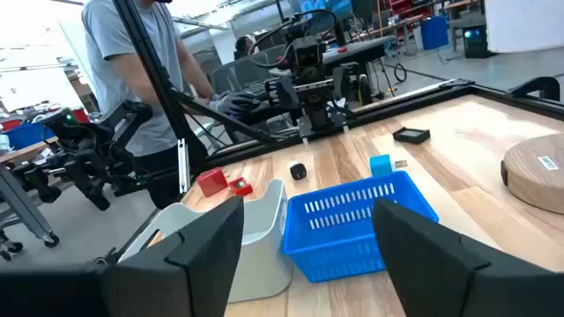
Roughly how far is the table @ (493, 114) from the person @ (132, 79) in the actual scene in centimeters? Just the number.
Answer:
86.0
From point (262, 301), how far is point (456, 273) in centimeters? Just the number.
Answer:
29.1
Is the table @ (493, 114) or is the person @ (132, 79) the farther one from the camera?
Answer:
person
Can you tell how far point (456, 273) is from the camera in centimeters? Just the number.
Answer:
6.2
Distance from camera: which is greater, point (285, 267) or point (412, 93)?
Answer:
point (412, 93)
